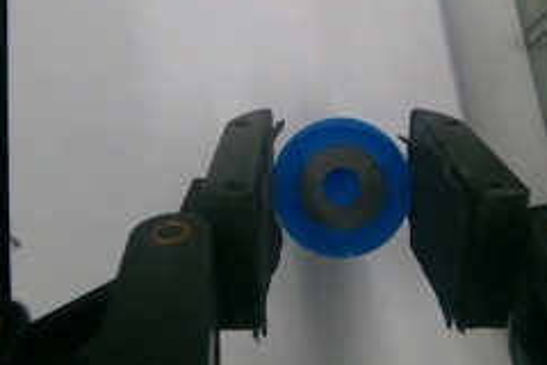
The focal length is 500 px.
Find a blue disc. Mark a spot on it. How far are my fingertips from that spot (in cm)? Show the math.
Where the fingertips would meet: pixel (337, 147), depth ≈ 11.2 cm
Blue disc: pixel (340, 165), depth ≈ 8.6 cm
Forward = object depth - fingertip depth = 8.6 - 11.2 = -2.6 cm
Right of the fingertips ≈ -0.1 cm
Down from the fingertips ≈ 0.2 cm
Total distance = sqrt(forward^2 + right^2 + down^2) = sqrt((-2.6)^2 + (-0.1)^2 + 0.2^2) = 2.6 cm
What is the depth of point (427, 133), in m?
0.087
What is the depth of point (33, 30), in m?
0.145
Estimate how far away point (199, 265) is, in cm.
6.0
